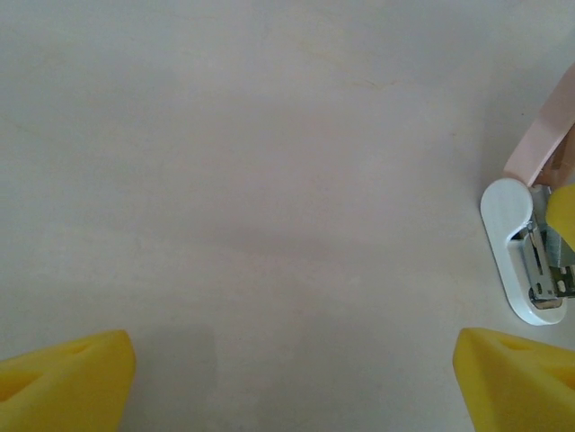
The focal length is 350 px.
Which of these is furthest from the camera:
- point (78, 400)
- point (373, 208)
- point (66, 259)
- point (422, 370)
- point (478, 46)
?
point (478, 46)

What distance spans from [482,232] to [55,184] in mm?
182

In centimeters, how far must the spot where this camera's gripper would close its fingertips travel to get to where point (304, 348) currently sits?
3.4

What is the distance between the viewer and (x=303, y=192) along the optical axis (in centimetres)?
14.8

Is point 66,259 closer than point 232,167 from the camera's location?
Yes

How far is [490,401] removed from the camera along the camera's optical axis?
0.078m

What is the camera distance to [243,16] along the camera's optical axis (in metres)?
0.175

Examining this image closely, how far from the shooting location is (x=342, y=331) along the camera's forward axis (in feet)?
0.430

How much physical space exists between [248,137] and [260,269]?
5.7 centimetres

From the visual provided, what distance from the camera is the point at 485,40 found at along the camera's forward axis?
23.2 cm

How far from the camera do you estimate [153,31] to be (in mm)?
155

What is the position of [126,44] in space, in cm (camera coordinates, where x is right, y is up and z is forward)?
(-6.9, 7.2, 14.9)

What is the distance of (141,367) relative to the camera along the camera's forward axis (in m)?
0.108

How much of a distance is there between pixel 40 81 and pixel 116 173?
47mm

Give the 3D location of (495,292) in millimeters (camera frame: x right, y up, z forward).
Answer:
(94, -35, 158)

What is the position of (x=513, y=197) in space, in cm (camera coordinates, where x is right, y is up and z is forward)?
(10.1, 0.8, 15.7)

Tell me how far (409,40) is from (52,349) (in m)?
0.224

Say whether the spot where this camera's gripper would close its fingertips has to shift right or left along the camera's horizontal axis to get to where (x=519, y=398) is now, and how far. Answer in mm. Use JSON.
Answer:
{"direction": "right", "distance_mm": 44}

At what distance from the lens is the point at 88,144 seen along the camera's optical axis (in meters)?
0.128

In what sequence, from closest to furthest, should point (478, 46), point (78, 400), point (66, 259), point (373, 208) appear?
1. point (78, 400)
2. point (66, 259)
3. point (373, 208)
4. point (478, 46)

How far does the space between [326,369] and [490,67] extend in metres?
0.211

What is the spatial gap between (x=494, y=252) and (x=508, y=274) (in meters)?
0.012

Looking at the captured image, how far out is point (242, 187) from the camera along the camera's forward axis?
0.140 meters

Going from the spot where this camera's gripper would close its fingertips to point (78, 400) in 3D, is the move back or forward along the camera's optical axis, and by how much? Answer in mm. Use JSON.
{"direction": "back", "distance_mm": 21}

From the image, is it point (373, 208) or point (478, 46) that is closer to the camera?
point (373, 208)

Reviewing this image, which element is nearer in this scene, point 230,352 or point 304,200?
point 230,352

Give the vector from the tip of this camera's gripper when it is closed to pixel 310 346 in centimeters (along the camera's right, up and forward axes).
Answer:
(0.6, -1.2, 3.2)
